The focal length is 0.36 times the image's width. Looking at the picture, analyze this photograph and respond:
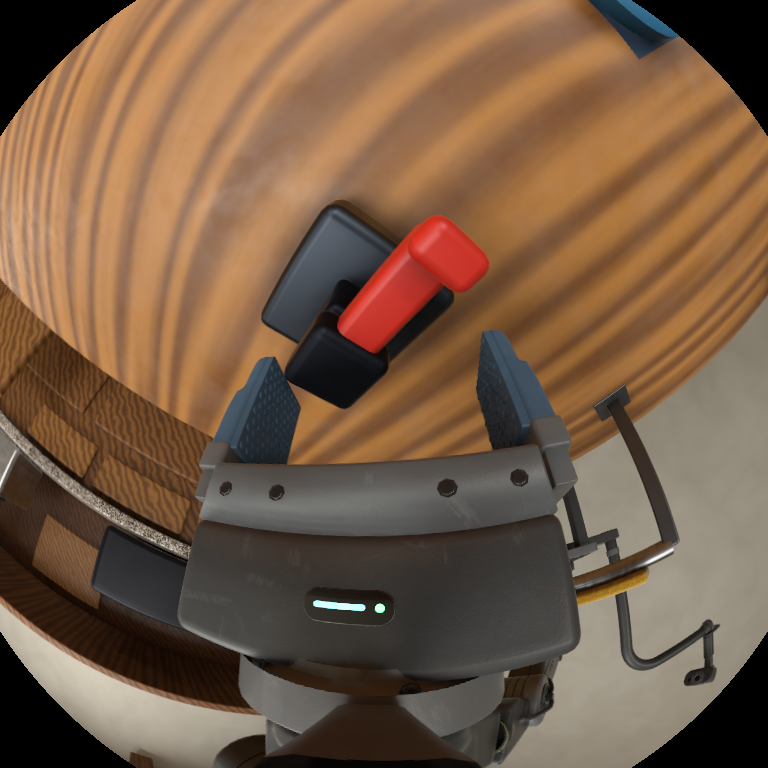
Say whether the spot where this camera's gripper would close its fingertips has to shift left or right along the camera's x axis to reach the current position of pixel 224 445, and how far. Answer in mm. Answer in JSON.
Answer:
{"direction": "left", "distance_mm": 55}

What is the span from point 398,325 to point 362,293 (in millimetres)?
17

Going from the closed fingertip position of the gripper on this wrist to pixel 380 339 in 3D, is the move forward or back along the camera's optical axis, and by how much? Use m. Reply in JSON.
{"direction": "back", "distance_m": 0.029}

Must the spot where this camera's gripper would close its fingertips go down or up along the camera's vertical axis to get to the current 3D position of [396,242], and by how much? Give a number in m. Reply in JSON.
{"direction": "up", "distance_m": 0.069}

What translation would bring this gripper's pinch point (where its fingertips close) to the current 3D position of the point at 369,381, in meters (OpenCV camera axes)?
(-0.004, 0.004, -0.019)

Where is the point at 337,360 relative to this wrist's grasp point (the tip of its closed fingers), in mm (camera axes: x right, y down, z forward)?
(-16, -4, -26)

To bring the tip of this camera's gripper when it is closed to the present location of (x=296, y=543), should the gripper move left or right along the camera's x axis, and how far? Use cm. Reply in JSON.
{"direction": "left", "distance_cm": 1.8}

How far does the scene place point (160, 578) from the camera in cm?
74.3

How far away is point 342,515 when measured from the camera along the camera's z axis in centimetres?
5.8

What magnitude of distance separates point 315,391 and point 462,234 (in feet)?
0.281

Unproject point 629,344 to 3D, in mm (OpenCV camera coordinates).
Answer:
(238, -38, 190)

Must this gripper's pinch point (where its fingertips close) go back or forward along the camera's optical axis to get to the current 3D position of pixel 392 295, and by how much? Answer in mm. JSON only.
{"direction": "back", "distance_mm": 42}

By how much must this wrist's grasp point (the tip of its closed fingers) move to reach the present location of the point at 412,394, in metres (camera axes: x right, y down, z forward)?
(0.028, 0.015, 0.116)

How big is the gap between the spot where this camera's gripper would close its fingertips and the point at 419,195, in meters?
0.106

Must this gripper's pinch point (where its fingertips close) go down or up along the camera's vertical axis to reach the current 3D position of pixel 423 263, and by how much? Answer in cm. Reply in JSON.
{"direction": "up", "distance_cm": 2.8}

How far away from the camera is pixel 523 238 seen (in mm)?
144

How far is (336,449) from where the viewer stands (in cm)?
31.8

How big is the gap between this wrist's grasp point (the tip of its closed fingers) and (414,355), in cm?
9.0

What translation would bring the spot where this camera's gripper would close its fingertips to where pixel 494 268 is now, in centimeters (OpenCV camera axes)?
(7.5, -7.1, 3.0)

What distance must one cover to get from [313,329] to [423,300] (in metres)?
0.041
